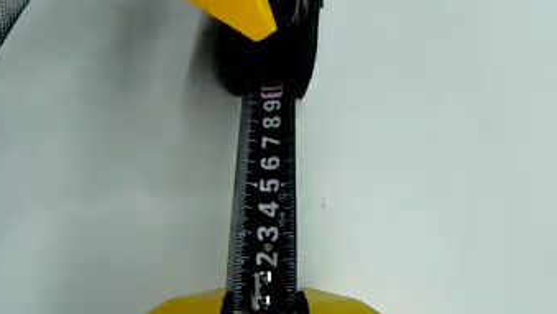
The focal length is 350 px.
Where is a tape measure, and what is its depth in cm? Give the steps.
Location: (265, 175)
Opposite edges: (234, 199), (294, 199)
Size in pixels = 294 − 234 = 60 px
True size ≈ 2.3 cm
Distance = focal length × true size / size in pixels = 350 × 2.3 / 60 = 13.4 cm
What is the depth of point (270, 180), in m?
0.134
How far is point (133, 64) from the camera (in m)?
0.191
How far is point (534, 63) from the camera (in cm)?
17.2
